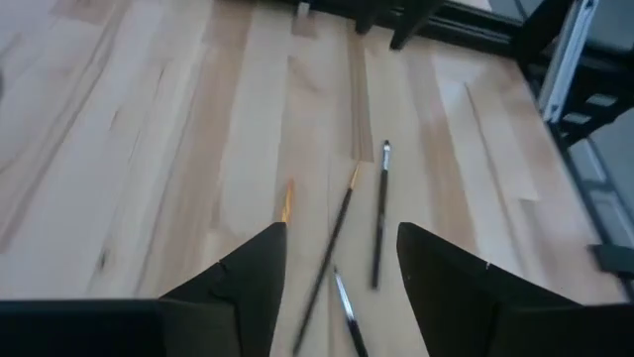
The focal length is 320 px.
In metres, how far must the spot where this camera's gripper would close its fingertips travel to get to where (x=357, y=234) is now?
0.144

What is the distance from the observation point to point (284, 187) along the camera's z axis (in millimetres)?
256

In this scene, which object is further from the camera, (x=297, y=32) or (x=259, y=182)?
(x=297, y=32)

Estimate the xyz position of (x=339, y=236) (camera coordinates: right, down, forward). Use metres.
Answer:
(0.016, 0.042, 0.246)

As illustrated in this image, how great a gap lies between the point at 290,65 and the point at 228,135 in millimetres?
111

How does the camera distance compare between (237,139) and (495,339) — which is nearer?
(495,339)

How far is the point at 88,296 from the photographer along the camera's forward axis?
0.187 metres

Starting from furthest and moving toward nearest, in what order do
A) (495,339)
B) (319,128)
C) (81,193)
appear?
1. (319,128)
2. (81,193)
3. (495,339)

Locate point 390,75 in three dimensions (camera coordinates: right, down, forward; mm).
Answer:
(81, -119, 360)

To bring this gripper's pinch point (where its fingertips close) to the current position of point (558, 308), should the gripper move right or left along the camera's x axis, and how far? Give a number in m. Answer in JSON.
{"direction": "right", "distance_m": 0.025}

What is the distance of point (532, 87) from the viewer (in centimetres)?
42.2

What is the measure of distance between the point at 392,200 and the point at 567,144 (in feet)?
0.862

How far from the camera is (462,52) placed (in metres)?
0.425

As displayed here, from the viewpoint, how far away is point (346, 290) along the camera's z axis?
0.227 meters

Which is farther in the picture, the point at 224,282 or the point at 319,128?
the point at 319,128

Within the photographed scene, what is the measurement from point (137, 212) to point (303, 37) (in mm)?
253

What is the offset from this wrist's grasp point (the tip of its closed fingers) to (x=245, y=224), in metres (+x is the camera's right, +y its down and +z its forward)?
(-0.064, 0.012, 0.123)

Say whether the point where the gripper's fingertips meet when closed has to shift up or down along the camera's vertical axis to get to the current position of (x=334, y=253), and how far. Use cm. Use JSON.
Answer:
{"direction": "down", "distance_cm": 3.4}

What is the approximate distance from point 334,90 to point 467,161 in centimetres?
15.1

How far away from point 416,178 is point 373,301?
121 millimetres

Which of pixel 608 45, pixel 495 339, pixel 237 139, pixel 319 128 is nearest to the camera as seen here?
pixel 495 339

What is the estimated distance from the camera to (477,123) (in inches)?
14.05

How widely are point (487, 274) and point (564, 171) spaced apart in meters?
0.370

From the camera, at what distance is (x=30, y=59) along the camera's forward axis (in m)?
0.257

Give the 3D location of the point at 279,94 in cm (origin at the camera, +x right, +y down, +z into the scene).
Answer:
(-3.7, -8.3, 30.5)

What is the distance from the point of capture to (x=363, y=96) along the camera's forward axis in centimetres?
33.2

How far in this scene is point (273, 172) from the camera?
26.1cm
